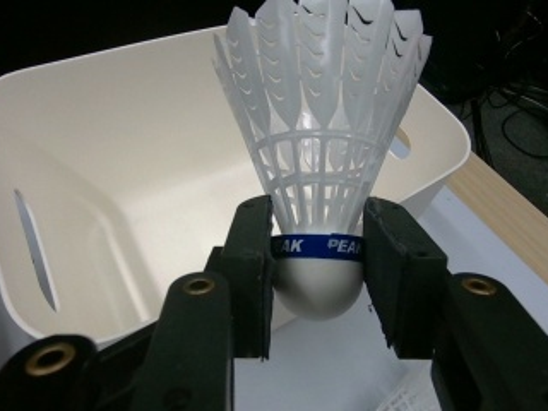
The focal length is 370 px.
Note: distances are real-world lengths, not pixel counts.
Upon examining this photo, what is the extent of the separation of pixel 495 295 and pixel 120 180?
1.030ft

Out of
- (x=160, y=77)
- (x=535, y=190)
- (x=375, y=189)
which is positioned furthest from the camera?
(x=535, y=190)

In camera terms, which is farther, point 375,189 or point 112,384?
point 375,189

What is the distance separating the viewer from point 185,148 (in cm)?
33.8

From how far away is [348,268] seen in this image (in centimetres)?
8.5

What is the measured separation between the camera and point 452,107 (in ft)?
5.156

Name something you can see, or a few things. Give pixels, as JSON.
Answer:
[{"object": "blue band", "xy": [317, 247]}]

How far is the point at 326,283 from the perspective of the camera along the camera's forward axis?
0.083 meters

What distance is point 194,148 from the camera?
34.3 cm

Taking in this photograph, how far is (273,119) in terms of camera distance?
8.7cm

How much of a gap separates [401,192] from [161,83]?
201mm

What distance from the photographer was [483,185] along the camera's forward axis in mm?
431

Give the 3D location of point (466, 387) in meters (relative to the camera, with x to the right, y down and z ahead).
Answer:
(0.032, 0.031, 0.061)

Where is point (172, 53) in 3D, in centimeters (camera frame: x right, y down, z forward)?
(-7.2, -10.8, 26.6)

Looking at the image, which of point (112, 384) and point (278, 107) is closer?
point (112, 384)

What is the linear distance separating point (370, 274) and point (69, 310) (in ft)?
0.629

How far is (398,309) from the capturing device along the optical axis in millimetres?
73
